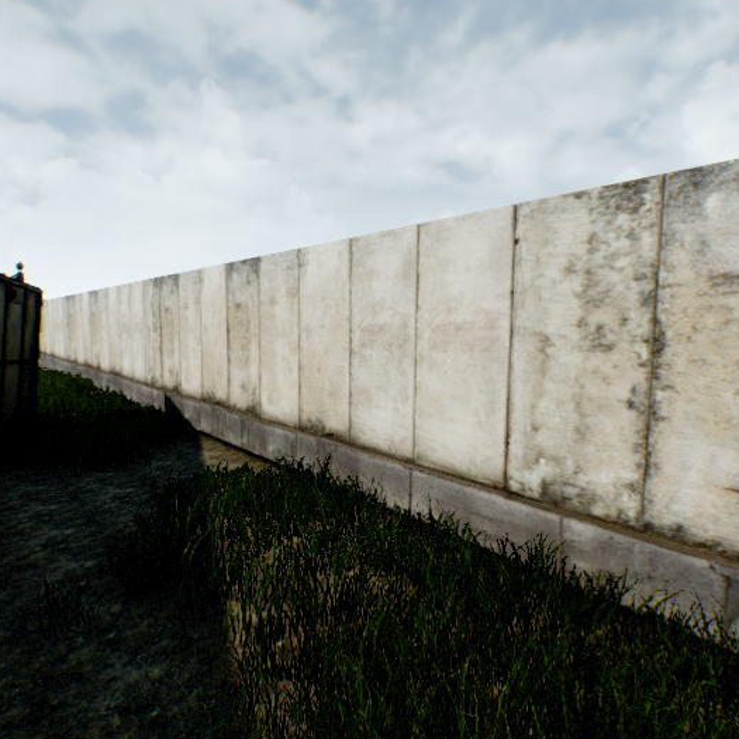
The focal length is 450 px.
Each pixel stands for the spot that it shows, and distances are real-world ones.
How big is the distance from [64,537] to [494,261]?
5950mm

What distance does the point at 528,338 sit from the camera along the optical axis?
459 centimetres

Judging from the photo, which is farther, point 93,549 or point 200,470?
point 200,470

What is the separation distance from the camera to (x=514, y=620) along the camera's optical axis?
4107 mm

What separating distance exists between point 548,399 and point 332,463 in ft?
11.3

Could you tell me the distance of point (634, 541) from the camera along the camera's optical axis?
4.02 metres

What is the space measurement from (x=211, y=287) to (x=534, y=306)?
23.0ft

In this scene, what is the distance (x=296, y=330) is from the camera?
7.31 m

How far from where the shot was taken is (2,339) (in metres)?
8.25

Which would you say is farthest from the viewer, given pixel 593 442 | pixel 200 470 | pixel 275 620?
pixel 200 470

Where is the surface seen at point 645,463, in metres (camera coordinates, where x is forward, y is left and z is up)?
(3.96, -2.30, -0.79)

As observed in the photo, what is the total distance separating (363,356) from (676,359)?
354 cm

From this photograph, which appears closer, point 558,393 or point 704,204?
point 704,204

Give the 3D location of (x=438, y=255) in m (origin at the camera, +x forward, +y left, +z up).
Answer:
(5.27, -0.78, 1.33)

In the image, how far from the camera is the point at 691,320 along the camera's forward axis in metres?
3.67

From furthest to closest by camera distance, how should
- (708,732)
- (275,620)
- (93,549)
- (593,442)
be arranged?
(93,549)
(593,442)
(275,620)
(708,732)

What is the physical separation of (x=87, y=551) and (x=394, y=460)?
148 inches

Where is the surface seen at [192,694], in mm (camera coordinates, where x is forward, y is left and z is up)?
(3112, 1254, -2281)

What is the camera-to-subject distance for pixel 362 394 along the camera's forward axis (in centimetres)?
630

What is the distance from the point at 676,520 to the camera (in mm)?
3831

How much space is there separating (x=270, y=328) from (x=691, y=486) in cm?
614

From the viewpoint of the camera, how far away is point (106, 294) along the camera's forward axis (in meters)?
14.9
